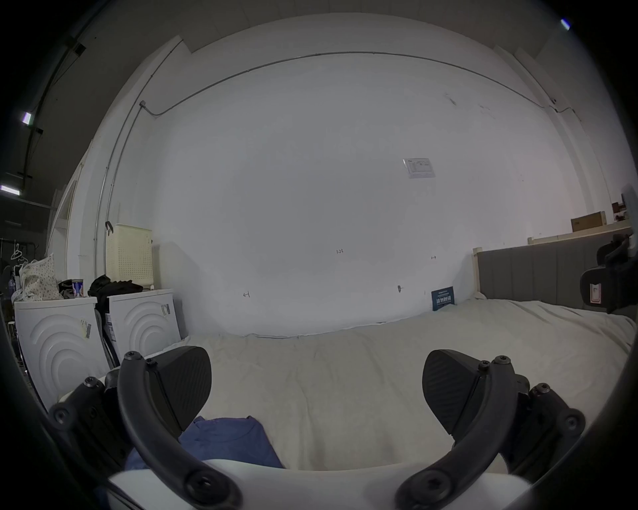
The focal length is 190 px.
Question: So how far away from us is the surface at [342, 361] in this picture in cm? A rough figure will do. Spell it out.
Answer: Sixty-four centimetres

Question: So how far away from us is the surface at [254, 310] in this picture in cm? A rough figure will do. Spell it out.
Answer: One hundred seventeen centimetres

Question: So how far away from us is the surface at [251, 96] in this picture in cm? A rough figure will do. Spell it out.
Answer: One hundred thirty centimetres

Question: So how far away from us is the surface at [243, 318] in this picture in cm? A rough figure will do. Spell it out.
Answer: One hundred seventeen centimetres

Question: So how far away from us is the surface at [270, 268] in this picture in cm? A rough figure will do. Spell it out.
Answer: One hundred eighteen centimetres

